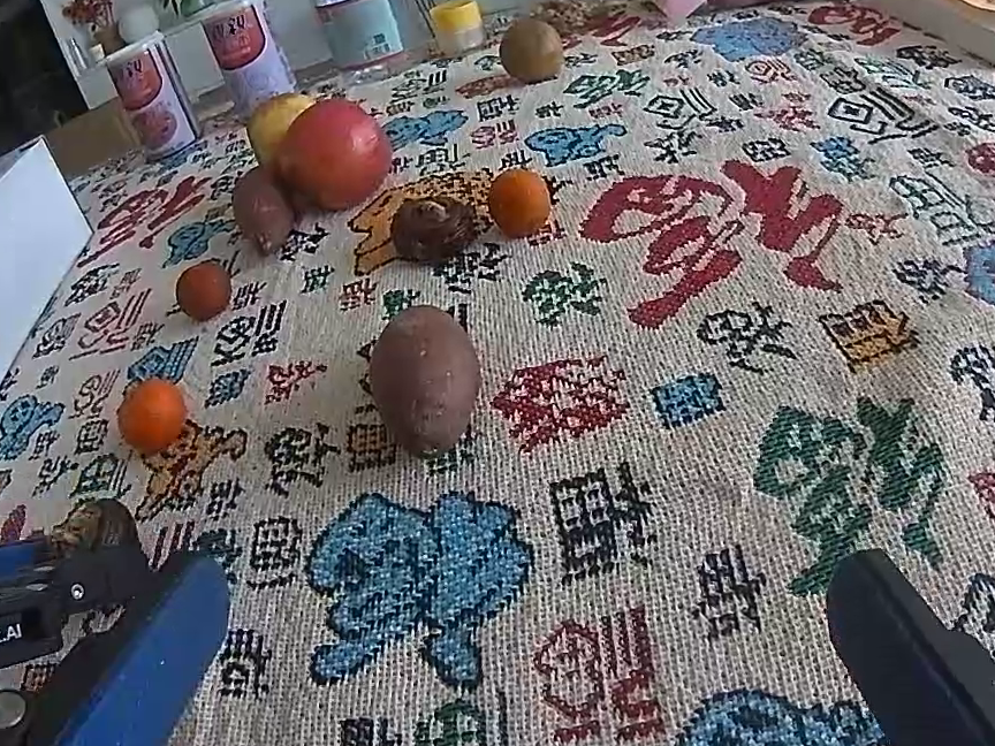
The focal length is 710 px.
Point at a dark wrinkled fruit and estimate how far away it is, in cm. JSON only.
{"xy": [432, 227], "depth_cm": 33.6}
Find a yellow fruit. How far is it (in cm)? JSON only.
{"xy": [279, 112], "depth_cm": 42.6}
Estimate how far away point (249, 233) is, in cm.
38.5
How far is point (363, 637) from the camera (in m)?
0.197
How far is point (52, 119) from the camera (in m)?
2.687
